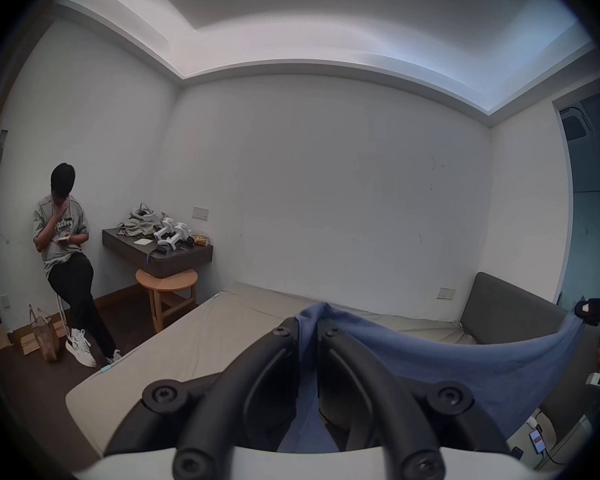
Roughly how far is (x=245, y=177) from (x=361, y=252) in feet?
3.47

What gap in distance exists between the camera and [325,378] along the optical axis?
0.08 meters

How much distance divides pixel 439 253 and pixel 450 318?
0.63 meters

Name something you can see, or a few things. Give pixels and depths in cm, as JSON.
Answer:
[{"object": "bed", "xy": [230, 311], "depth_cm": 106.9}]

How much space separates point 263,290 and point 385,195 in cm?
116.3

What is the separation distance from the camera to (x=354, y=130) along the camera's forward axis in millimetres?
1234

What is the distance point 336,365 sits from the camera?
0.07 metres

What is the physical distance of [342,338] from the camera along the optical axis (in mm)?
82

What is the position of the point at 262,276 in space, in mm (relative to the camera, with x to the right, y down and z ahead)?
(-294, 289, 1479)

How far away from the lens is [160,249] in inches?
41.52

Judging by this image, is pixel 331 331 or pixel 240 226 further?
pixel 240 226

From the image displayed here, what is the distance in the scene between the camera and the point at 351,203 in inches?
51.26

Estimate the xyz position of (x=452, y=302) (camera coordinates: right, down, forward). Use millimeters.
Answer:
(1281, 545, 1225)

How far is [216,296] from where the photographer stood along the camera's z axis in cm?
120.7

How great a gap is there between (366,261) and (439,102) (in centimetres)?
153.5

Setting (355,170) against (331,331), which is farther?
(355,170)

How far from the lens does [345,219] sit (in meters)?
1.32
